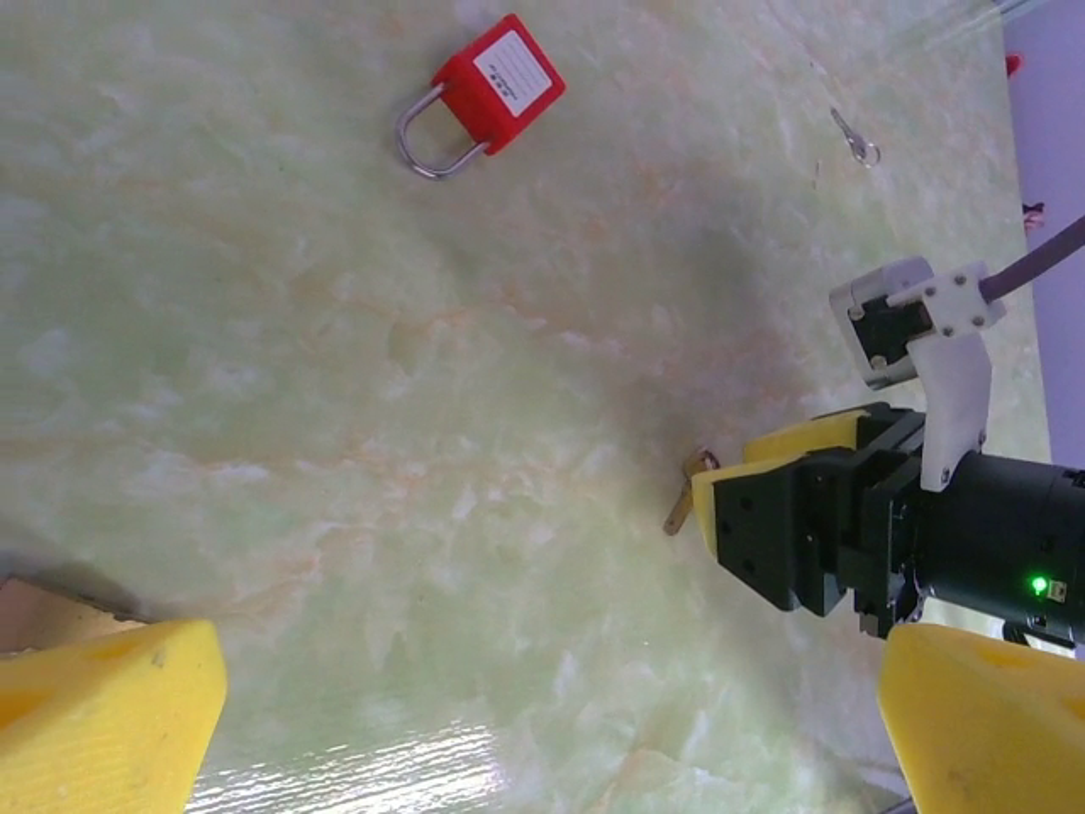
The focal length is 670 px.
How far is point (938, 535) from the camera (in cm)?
22.9
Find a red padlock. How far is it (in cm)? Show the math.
Position in the image: (499, 83)
Edges: (445, 67), (504, 145)
Size in pixels = sqrt((504 - 445)^2 + (145 - 67)^2) = 98 px
Actual size: about 3.8 cm
Depth = focal length * actual size / size in pixels = 670 * 3.8 / 98 = 26.0 cm
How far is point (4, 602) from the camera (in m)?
0.167
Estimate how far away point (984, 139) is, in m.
0.624
